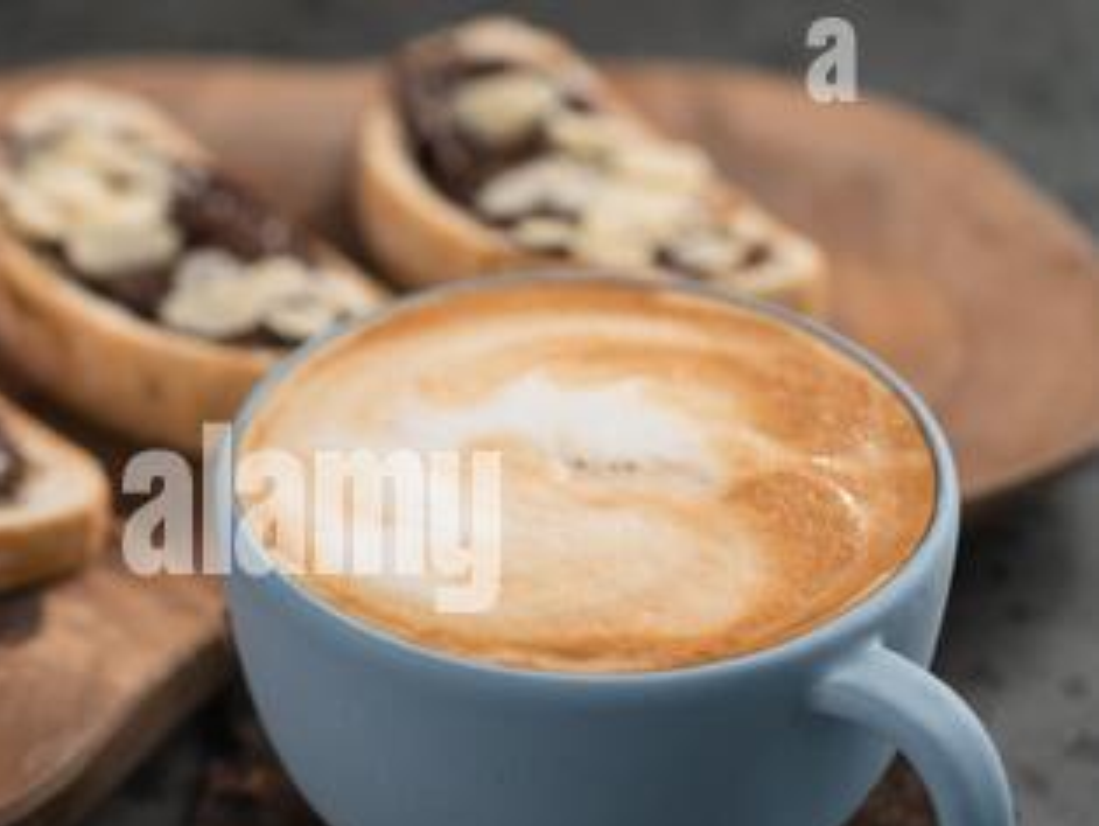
Determine the length of the cup rim at (684,673).
Answer:
100 millimetres
